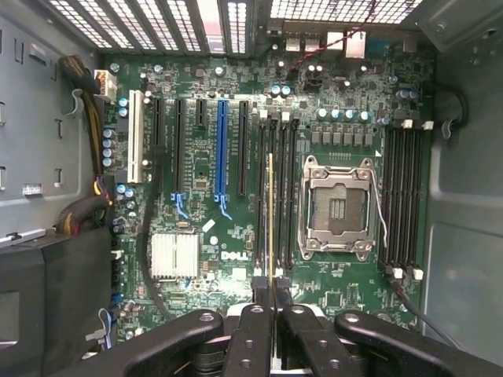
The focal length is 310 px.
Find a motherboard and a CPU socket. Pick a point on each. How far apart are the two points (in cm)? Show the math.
Motherboard: pixel (287, 157), depth ≈ 30.2 cm
CPU socket: pixel (338, 202), depth ≈ 30.4 cm
Offset in the image plane ≈ 6.7 cm
Depth offset = 30.4 − 30.2 = 0.2 cm
Distance = √(offset in the image plane² + depth offset²) = √(6.7² + 0.2²) = 6.7 cm
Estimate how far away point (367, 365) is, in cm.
9.6
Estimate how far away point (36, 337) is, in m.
0.186
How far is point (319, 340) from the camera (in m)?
0.086
